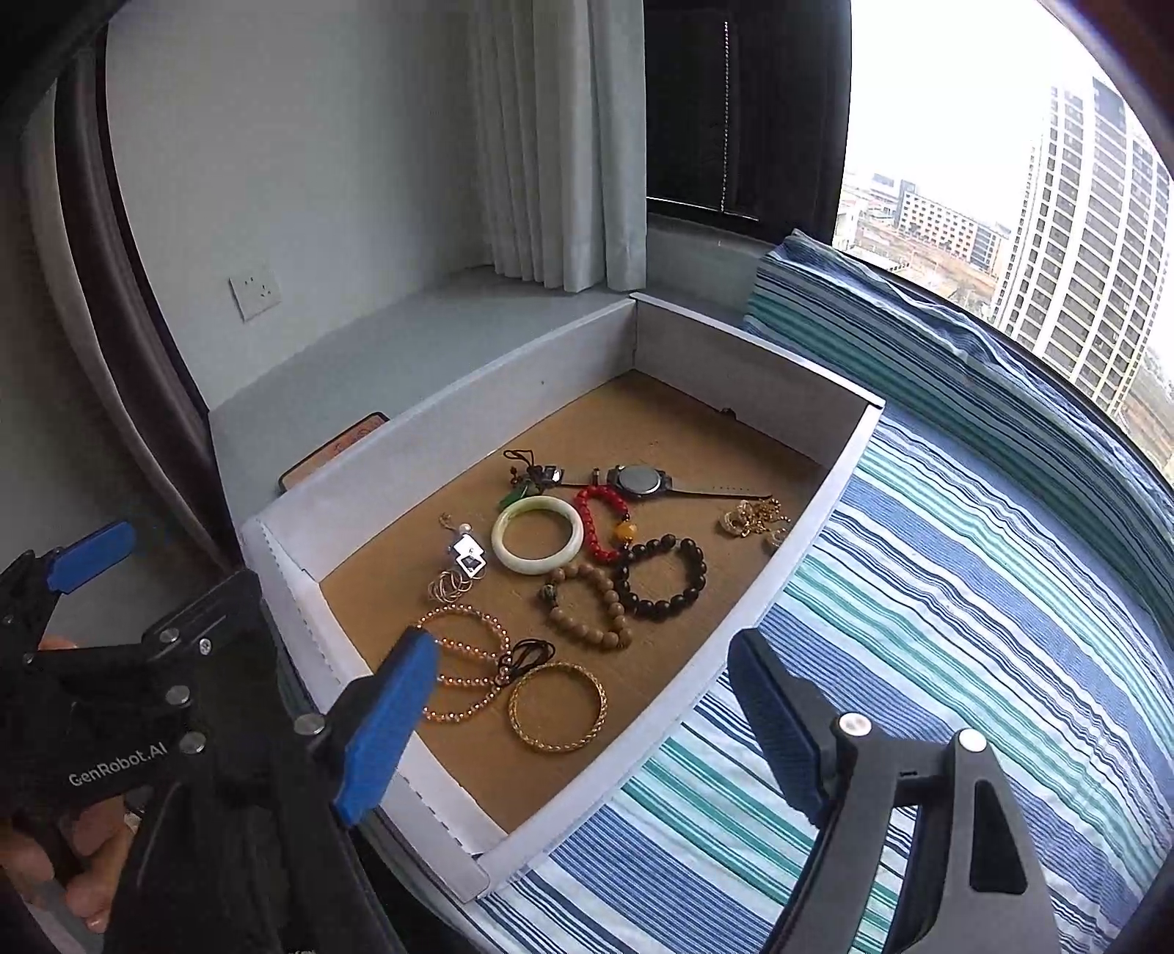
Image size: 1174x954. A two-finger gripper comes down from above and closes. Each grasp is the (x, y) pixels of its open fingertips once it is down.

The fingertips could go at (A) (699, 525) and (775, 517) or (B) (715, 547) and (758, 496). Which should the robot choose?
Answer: B

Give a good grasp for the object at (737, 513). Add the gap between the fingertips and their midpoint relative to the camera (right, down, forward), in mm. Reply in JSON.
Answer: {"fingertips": [[714, 536], [759, 506]], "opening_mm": 60, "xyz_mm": [138, 12, 381]}

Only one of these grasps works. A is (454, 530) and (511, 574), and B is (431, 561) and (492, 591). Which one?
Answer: B

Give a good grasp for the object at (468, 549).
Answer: [[457, 603], [473, 530]]

